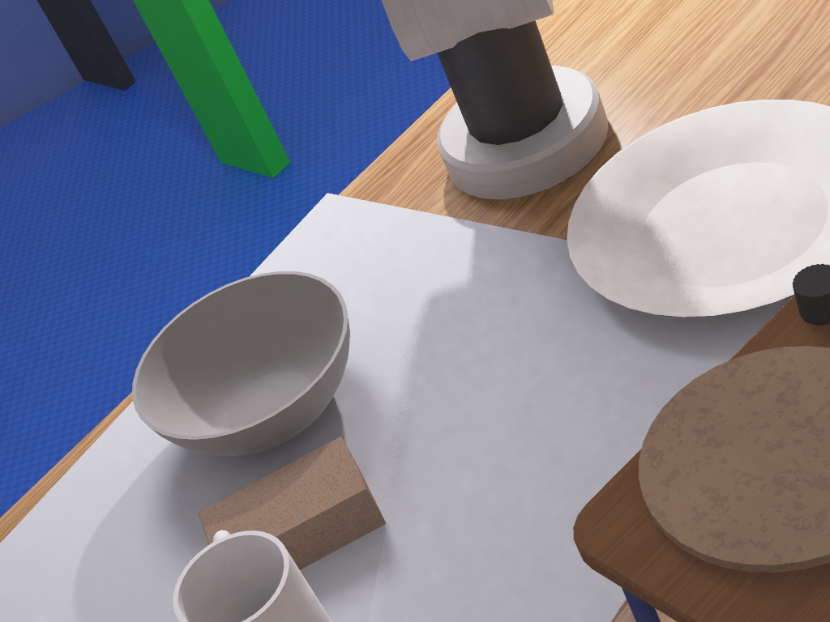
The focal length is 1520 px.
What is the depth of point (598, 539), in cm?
51.4
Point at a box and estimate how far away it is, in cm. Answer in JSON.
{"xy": [302, 505], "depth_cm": 93.9}
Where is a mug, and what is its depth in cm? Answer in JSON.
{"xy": [245, 583], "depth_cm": 86.9}
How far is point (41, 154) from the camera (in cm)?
328.0
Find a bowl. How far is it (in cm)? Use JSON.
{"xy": [246, 364], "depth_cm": 110.4}
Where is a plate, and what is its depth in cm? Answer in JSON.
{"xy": [709, 210], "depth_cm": 105.9}
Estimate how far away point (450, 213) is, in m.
1.17
